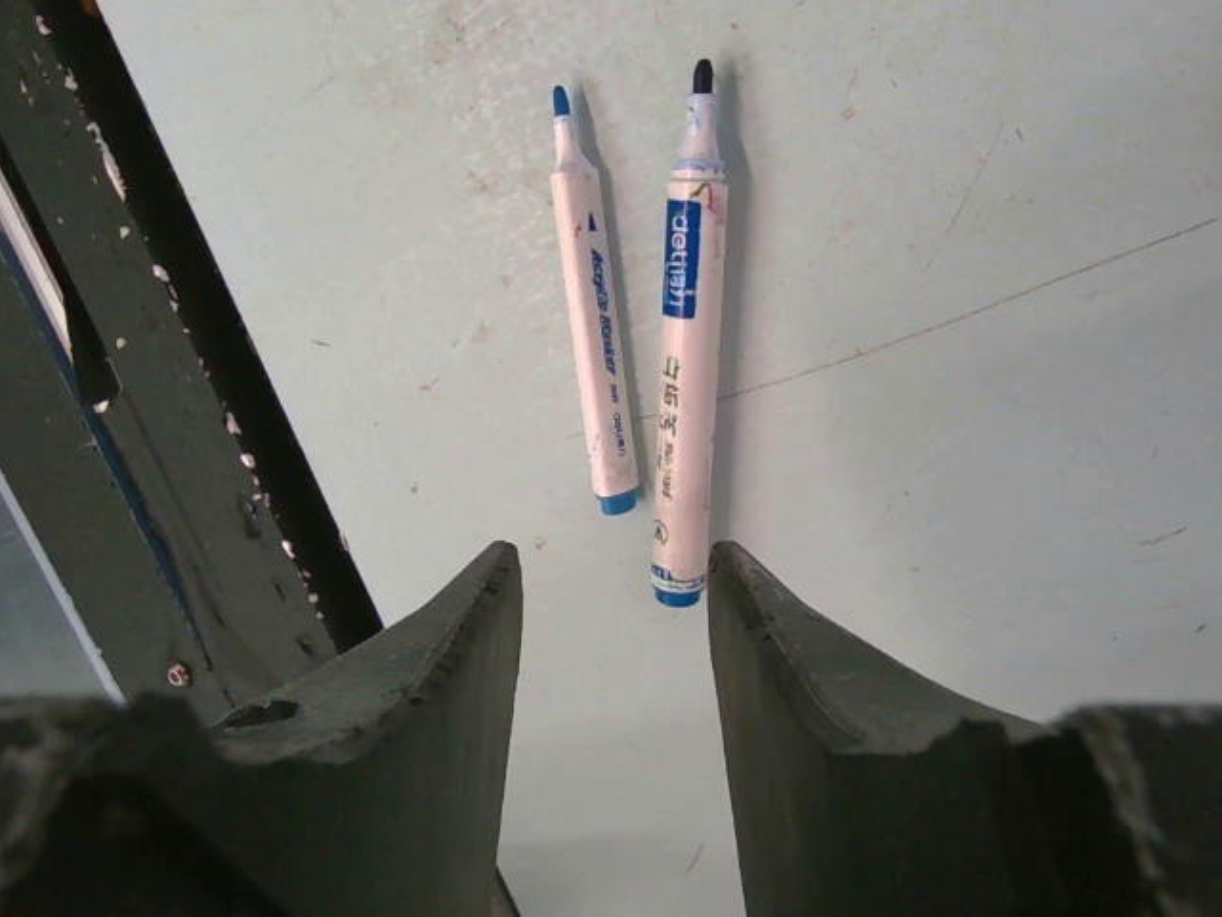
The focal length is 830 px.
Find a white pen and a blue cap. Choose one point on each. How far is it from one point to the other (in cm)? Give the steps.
White pen: at (695, 191), depth ~ 19.2 cm
Blue cap: at (617, 505), depth ~ 22.8 cm
Offset in the image plane ~ 7.7 cm
Depth offset = 22.8 - 19.2 = 3.6 cm
Straight-line distance = sqrt(offset in the image plane**2 + depth offset**2) = sqrt(7.7**2 + 3.6**2) = 8.5 cm
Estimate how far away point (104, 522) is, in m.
0.31
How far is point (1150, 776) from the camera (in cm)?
3.3
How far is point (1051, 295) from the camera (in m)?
0.19
